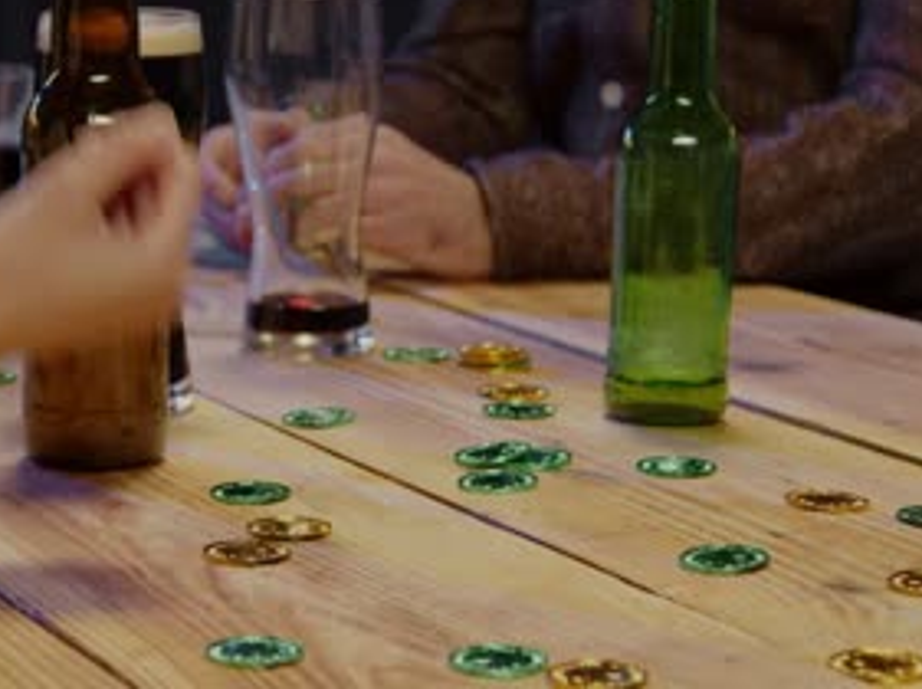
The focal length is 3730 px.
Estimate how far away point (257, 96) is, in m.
1.861
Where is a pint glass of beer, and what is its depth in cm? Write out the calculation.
Location: (188, 109)
Opposite edges: (149, 8), (188, 408)
Span in pixels = √((188 - 149)² + (408 - 8)²) = 402 px
Physical span ≈ 19.9 cm
Depth = focal length × physical span / span in pixels = 3730 × 19.9 / 402 = 184.6 cm
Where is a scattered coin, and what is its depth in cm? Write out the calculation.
Location: (254, 651)
Opposite edges: (208, 651), (300, 651)
Span in pixels = 300 - 208 = 92 px
Physical span ≈ 3.4 cm
Depth = focal length × physical span / span in pixels = 3730 × 3.4 / 92 = 137.8 cm
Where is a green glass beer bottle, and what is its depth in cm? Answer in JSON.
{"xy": [674, 214], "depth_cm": 169.4}
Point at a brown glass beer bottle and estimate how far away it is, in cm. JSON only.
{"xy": [60, 113], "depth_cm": 163.7}
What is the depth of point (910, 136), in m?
2.121
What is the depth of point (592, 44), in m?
2.415
